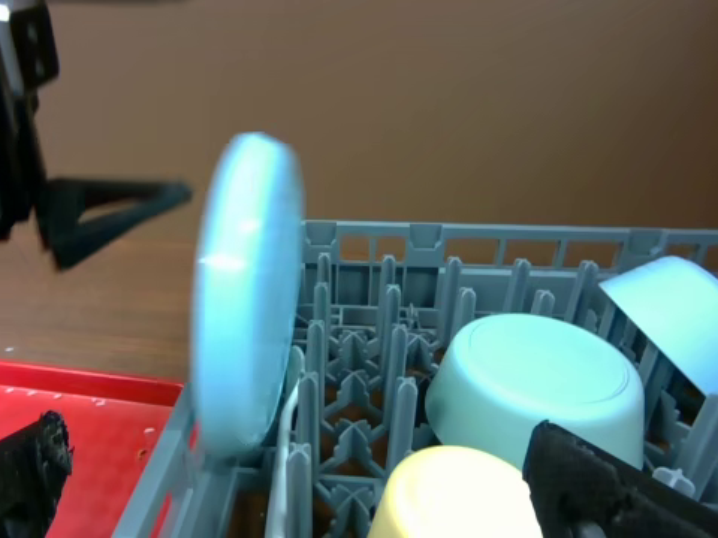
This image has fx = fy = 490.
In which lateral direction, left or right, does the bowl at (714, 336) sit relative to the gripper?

It's right for the bowl at (714, 336).

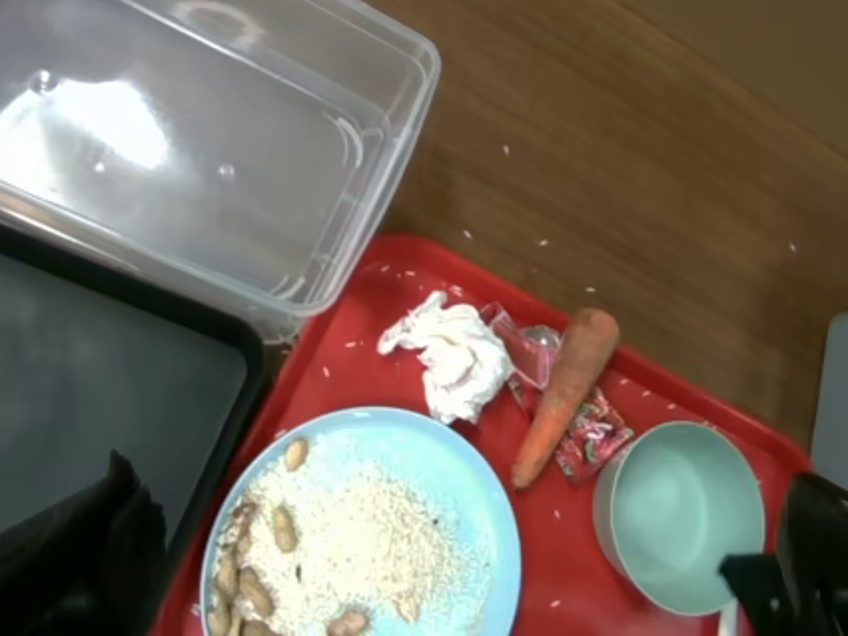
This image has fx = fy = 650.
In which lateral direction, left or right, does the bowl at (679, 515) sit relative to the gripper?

It's right for the bowl at (679, 515).

